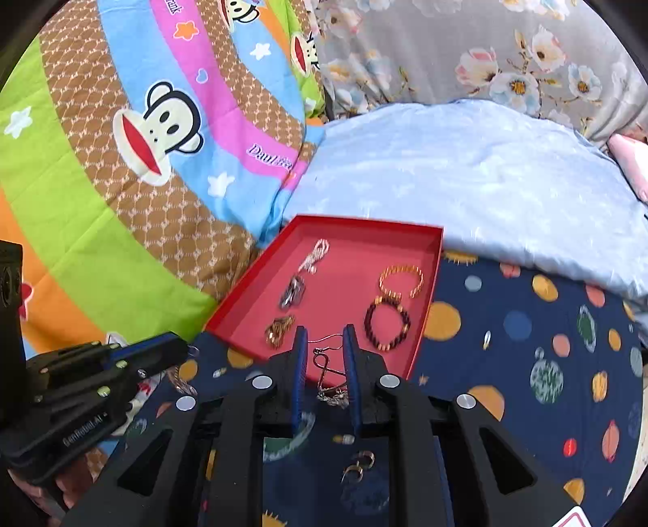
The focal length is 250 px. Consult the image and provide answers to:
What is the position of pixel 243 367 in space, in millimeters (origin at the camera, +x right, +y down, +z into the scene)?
(-101, 117, 285)

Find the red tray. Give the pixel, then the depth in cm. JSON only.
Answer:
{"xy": [348, 294], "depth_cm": 33.2}

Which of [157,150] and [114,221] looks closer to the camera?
[114,221]

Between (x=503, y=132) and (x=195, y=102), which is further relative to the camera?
(x=503, y=132)

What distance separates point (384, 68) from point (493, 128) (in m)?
0.490

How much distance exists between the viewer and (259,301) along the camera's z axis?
35.8 centimetres

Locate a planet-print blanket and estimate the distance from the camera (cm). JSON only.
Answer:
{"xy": [527, 365], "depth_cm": 19.6}

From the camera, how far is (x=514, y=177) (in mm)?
389

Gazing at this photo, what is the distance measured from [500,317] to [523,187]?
0.308 m

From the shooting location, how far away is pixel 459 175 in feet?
1.372

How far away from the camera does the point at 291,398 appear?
0.244 ft

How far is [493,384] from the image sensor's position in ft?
0.648

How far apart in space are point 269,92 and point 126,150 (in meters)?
0.415

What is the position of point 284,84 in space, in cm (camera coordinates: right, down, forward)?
(-11.4, -53.4, 56.2)

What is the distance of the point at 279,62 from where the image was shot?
0.538 meters

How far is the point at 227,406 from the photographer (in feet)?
0.214

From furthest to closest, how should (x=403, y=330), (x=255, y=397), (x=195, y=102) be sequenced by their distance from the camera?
(x=195, y=102), (x=403, y=330), (x=255, y=397)

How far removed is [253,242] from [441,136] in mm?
596

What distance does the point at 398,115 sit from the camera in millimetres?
757
